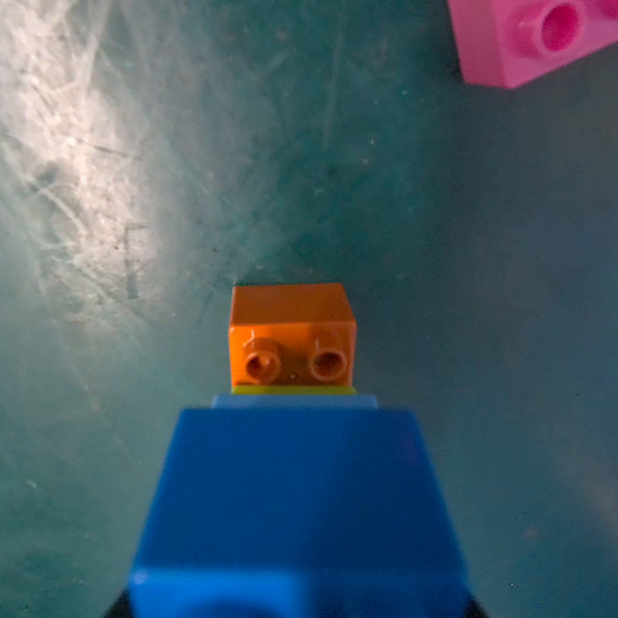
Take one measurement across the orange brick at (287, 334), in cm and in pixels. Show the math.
Actual size ≈ 3.0 cm
Endpoints: (229, 334), (355, 334)
Size in the image = 355 − 229 = 126 px
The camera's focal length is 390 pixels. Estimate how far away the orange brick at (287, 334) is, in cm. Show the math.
Distance from the camera = focal length × actual size ÷ size in the image = 390 × 3.0 ÷ 126 = 9.3 cm
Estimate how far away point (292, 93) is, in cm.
9.2
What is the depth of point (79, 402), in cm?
12.2
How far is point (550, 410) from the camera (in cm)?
14.0
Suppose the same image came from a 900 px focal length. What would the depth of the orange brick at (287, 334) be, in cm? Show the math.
Distance from the camera = focal length × actual size ÷ size in the image = 900 × 3.0 ÷ 126 = 21.4 cm
